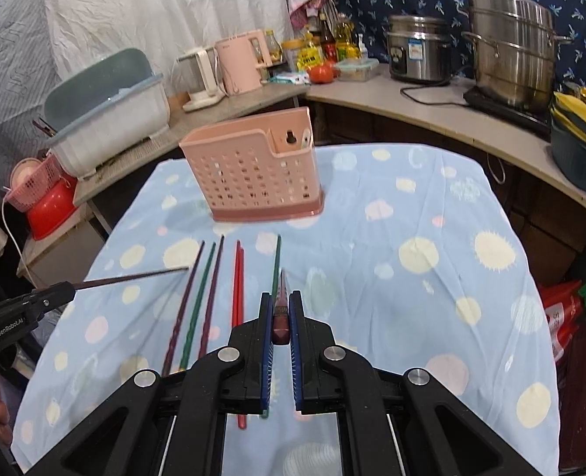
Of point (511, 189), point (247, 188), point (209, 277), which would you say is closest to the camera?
point (209, 277)

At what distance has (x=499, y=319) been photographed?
217 mm

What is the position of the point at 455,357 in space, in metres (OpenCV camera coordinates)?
(0.156, 0.114, 0.207)

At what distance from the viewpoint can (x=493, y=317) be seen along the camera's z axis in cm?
22.1

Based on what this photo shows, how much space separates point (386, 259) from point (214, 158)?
0.262 metres

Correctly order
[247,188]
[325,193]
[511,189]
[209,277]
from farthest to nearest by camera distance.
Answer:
[511,189] → [325,193] → [247,188] → [209,277]

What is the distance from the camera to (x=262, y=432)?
20.0 cm

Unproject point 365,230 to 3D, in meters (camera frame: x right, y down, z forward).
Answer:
(0.096, -0.010, 0.351)

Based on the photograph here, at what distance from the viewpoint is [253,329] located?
0.088m

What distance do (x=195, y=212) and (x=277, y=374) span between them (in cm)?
33.3

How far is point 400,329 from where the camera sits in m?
0.248

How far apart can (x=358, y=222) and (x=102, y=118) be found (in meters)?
0.713

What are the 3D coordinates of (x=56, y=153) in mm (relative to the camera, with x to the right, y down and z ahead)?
(-682, -243, 530)

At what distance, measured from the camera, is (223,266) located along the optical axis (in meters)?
0.361

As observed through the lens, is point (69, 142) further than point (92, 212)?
No

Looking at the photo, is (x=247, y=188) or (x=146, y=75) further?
(x=146, y=75)

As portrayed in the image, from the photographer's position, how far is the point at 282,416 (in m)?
0.210

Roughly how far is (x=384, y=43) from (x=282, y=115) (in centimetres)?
115.8

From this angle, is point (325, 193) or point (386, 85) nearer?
point (325, 193)

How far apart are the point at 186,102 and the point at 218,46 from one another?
10.32 inches

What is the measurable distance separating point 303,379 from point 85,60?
112.7 cm

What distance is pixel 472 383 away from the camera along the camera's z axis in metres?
0.182

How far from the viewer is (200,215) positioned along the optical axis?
46.3cm
